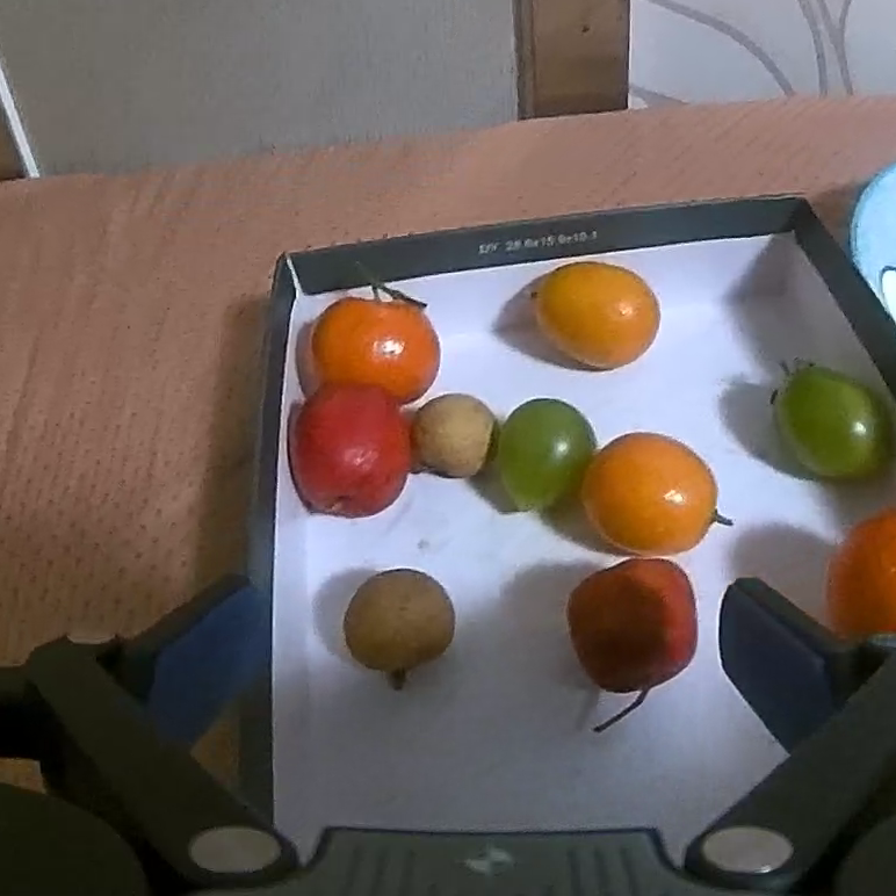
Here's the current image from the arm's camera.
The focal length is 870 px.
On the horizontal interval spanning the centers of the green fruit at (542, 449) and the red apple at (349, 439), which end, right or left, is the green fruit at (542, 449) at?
Right
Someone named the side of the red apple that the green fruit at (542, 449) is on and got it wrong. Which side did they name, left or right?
Left
